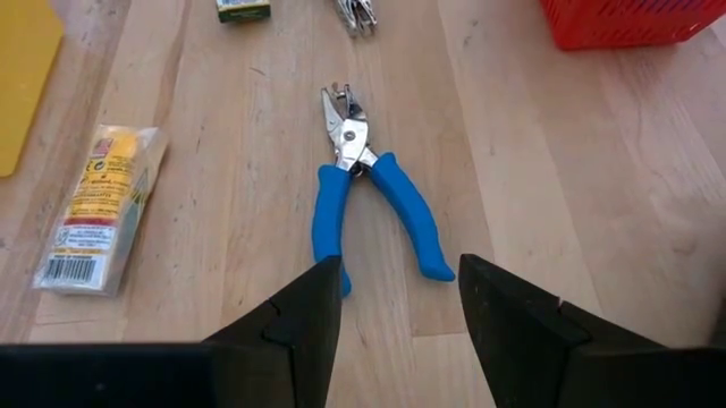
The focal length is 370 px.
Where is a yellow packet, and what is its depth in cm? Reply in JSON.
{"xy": [82, 265], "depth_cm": 17.5}
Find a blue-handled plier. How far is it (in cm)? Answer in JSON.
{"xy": [356, 162], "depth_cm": 20.5}
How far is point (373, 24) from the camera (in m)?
0.260
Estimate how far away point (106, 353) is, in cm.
3.5
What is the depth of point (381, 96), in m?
0.236
